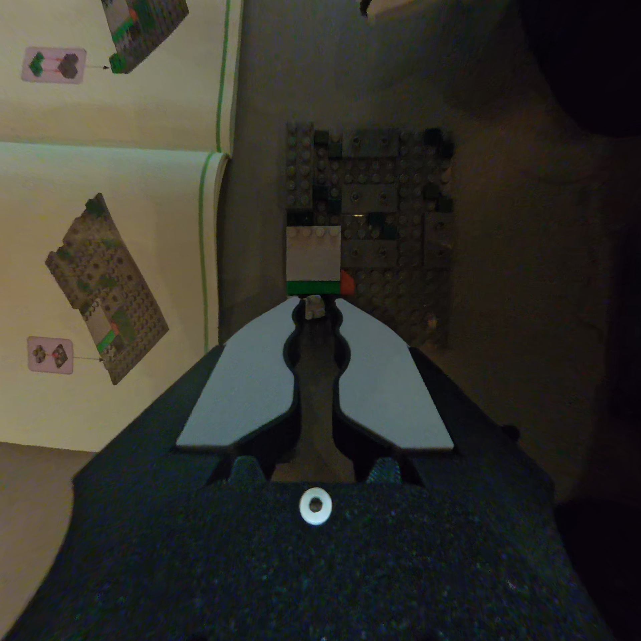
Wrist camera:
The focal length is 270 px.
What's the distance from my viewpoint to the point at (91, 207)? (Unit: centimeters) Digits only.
14.9

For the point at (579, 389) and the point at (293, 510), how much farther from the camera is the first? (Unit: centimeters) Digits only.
11.3

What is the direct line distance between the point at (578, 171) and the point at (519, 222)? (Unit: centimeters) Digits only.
4.4

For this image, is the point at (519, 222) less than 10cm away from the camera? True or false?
false

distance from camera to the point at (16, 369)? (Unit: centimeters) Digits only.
17.3

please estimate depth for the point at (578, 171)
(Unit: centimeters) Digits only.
15.9

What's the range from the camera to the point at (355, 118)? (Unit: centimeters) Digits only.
16.3

